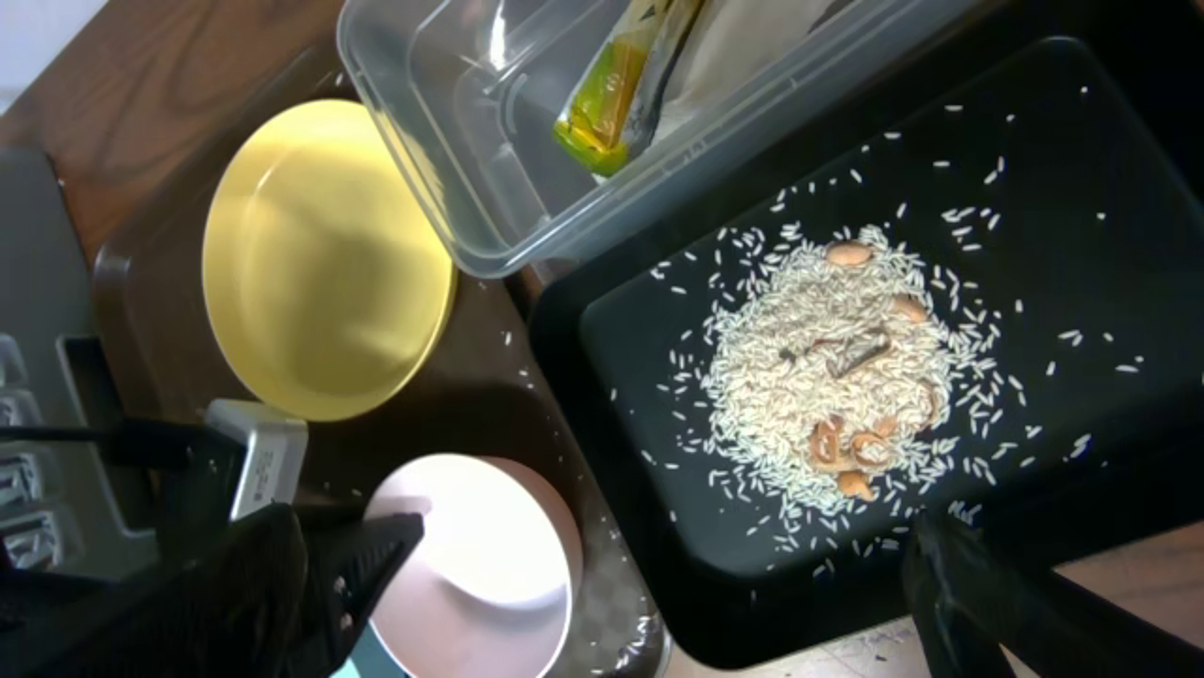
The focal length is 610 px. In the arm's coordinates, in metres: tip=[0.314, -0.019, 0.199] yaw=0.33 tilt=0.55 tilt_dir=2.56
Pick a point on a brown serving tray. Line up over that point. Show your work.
Brown serving tray: at (478, 411)
Going straight down, the gripper lands at: (750, 411)
Gap right in the picture ≈ -0.146 m
Gap up in the picture ≈ -0.008 m
Picture right, in the arm's axes = (cos(yaw), sin(yaw)) = (cos(0.33), sin(0.33)) = (0.946, 0.324)
Picture up, in the arm's axes = (-sin(yaw), cos(yaw)) = (-0.324, 0.946)
Move = gap right · picture right + gap up · picture up = -0.146 · (0.946, 0.324) + (-0.008) · (-0.324, 0.946) = (-0.136, -0.055) m
Goal = tip + move = (0.314, -0.019) + (-0.136, -0.055) = (0.178, -0.074) m
Distance to move = √((-0.136)² + (-0.055)²) = 0.147 m
Lined up before moving (within 0.02 m)? 0.147 ≥ 0.02, so no
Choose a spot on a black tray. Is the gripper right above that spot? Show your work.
Black tray: at (1073, 507)
Going straight down, the gripper lands at: (750, 411)
Gap right in the picture ≈ 0.125 m
Gap up in the picture ≈ -0.031 m
Picture right, in the arm's axes = (cos(yaw), sin(yaw)) = (cos(0.33), sin(0.33)) = (0.946, 0.324)
Picture up, in the arm's axes = (-sin(yaw), cos(yaw)) = (-0.324, 0.946)
Move = gap right · picture right + gap up · picture up = 0.125 · (0.946, 0.324) + (-0.031) · (-0.324, 0.946) = (0.128, 0.011) m
Goal = tip + move = (0.314, -0.019) + (0.128, 0.011) = (0.442, -0.008) m
Distance to move = √(0.128² + 0.011²) = 0.128 m
Lined up (within 0.02 m)? 0.128 ≥ 0.02, so no
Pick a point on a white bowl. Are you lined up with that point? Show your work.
White bowl: at (475, 609)
Going straight down, the gripper lands at: (750, 411)
Gap right in the picture ≈ -0.145 m
Gap up in the picture ≈ -0.115 m
Picture right, in the arm's axes = (cos(yaw), sin(yaw)) = (cos(0.33), sin(0.33)) = (0.946, 0.324)
Picture up, in the arm's axes = (-sin(yaw), cos(yaw)) = (-0.324, 0.946)
Move = gap right · picture right + gap up · picture up = -0.145 · (0.946, 0.324) + (-0.115) · (-0.324, 0.946) = (-0.100, -0.156) m
Goal = tip + move = (0.314, -0.019) + (-0.100, -0.156) = (0.214, -0.175) m
Distance to move = √((-0.100)² + (-0.156)²) = 0.185 m
Lined up (within 0.02 m)? 0.185 ≥ 0.02, so no
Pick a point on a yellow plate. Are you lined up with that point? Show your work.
Yellow plate: at (328, 270)
Going straight down, the gripper lands at: (750, 411)
Gap right in the picture ≈ -0.251 m
Gap up in the picture ≈ 0.073 m
Picture right, in the arm's axes = (cos(yaw), sin(yaw)) = (cos(0.33), sin(0.33)) = (0.946, 0.324)
Picture up, in the arm's axes = (-sin(yaw), cos(yaw)) = (-0.324, 0.946)
Move = gap right · picture right + gap up · picture up = -0.251 · (0.946, 0.324) + 0.073 · (-0.324, 0.946) = (-0.261, -0.012) m
Goal = tip + move = (0.314, -0.019) + (-0.261, -0.012) = (0.053, -0.031) m
Distance to move = √((-0.261)² + (-0.012)²) = 0.261 m
Lined up (within 0.02 m)? 0.261 ≥ 0.02, so no
